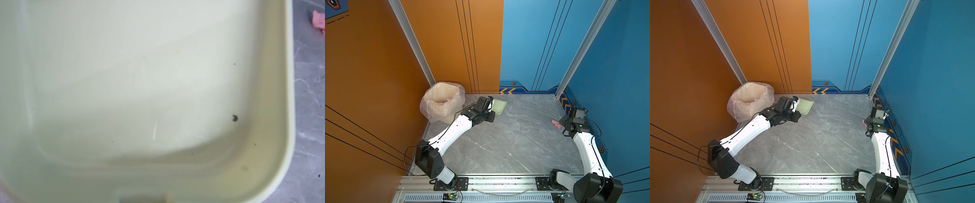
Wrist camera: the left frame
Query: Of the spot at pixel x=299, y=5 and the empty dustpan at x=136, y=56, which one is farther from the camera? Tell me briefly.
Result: I'd go with the spot at pixel x=299, y=5.
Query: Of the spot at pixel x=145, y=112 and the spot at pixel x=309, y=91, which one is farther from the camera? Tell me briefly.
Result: I'd go with the spot at pixel x=309, y=91.
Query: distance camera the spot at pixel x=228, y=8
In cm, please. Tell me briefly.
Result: Approximately 11.7 cm.
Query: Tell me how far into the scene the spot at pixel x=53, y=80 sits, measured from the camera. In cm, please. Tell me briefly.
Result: I'd say 10.0 cm.
